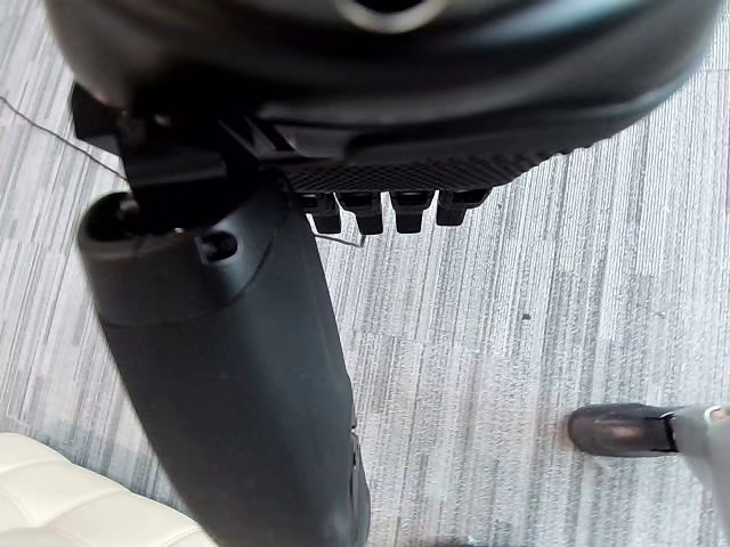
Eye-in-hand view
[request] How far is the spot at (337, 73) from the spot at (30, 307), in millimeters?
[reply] 1405 mm
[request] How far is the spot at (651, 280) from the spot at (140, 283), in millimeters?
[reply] 636 mm
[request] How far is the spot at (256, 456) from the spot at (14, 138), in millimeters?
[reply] 1915 mm
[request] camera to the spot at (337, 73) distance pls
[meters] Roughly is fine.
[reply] 0.04 m
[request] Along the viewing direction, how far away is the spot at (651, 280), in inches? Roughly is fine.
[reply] 20 in
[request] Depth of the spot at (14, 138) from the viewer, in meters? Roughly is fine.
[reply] 1.29 m
